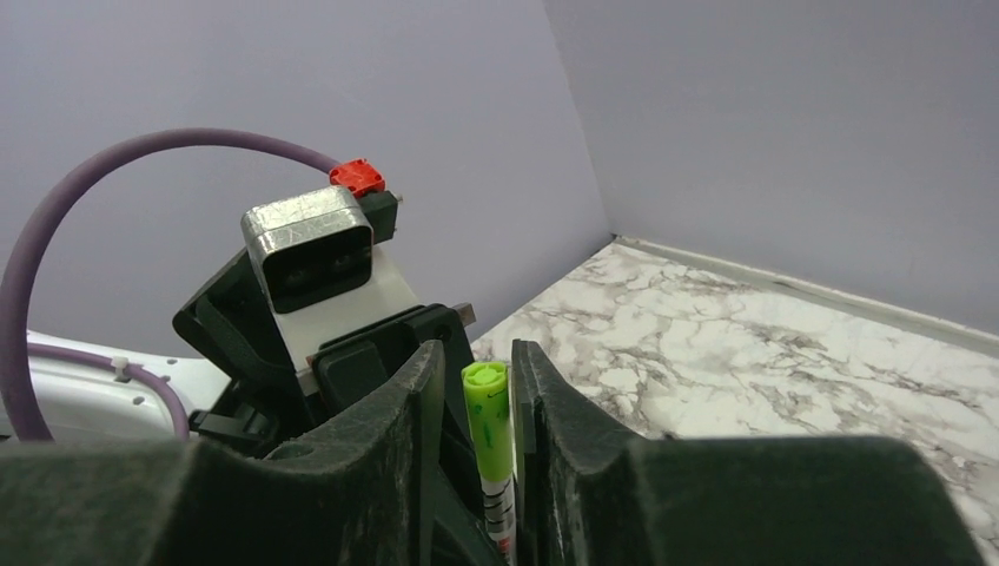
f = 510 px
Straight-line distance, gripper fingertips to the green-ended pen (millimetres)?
roughly 18 mm
